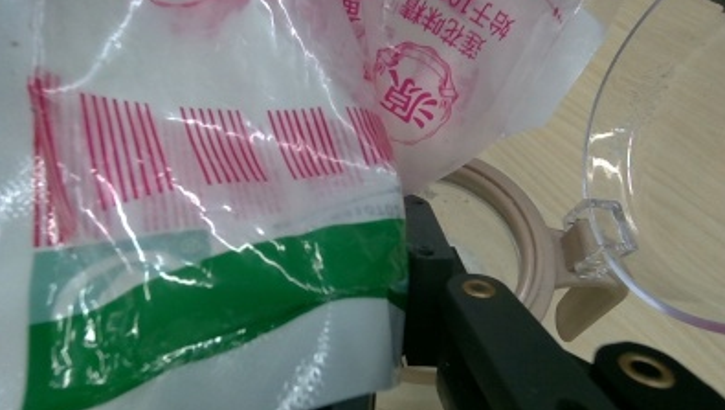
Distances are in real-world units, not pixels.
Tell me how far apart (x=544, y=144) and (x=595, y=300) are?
0.490 feet

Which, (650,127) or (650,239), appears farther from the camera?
(650,127)

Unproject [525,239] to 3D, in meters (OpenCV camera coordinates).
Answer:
(0.051, 0.011, 0.126)

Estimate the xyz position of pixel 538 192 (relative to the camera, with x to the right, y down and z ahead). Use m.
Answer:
(0.109, -0.008, 0.248)

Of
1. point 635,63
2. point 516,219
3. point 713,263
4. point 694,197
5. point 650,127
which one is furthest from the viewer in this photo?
point 650,127

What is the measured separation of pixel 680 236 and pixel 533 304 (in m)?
0.187

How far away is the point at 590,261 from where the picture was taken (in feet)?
0.396

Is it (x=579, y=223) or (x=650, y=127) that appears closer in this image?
(x=579, y=223)

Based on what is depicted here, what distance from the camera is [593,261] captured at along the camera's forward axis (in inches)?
4.73

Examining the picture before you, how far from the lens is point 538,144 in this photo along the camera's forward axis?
0.887 ft

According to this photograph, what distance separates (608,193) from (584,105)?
21.0 centimetres

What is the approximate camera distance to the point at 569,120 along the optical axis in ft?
0.931

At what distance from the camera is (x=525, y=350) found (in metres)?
0.057

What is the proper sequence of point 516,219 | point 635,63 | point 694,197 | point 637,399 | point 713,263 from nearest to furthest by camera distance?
point 637,399 → point 635,63 → point 516,219 → point 713,263 → point 694,197

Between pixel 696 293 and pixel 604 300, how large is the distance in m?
0.114

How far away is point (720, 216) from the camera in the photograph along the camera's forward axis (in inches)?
9.41

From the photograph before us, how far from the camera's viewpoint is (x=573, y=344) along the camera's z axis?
197mm

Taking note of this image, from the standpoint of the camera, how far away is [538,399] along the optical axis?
0.049m

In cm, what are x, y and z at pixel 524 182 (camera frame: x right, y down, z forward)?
(10.1, -1.4, 25.3)

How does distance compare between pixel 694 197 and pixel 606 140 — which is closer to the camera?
pixel 606 140

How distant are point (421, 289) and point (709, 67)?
37.7cm

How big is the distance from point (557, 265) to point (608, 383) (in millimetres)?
75

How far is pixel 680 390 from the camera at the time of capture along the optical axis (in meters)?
0.053
